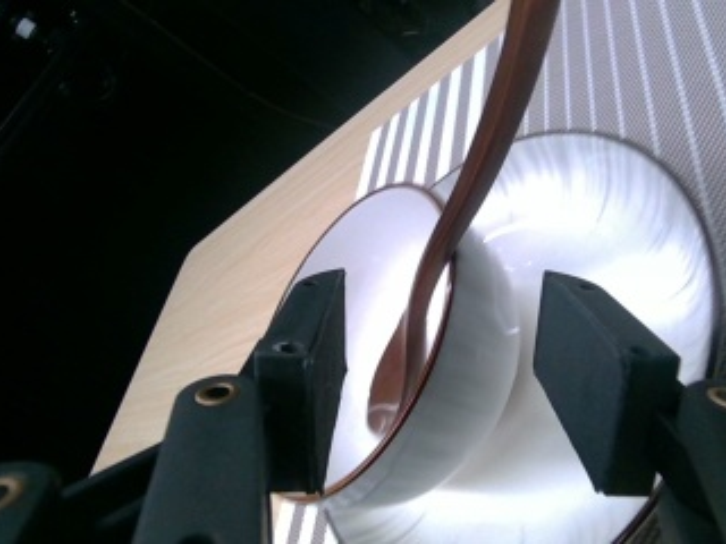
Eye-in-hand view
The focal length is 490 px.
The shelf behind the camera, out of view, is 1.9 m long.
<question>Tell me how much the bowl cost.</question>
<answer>Can't tell from the photo.</answer>
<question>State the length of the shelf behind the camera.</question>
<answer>The shelf behind the camera is 1.9 m long.</answer>
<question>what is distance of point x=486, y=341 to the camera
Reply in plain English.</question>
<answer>I'd estimate 13.8 centimetres.</answer>
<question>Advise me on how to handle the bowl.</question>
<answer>Grip its wall gently and keep it level so that the utensil inside doesn't slide out.</answer>
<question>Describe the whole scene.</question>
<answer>A white bowl with a brown rim sits beside or on a shiny white plate, with a brown utensil resting in the bowl. They are on a striped grey and white mat on a light wooden table, and the area beyond the table is dark. Two black gripper fingers reach in from the bottom, one on either side of the bowl's wall.</answer>
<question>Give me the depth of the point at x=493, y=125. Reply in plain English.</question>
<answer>10.2 centimetres or so.</answer>
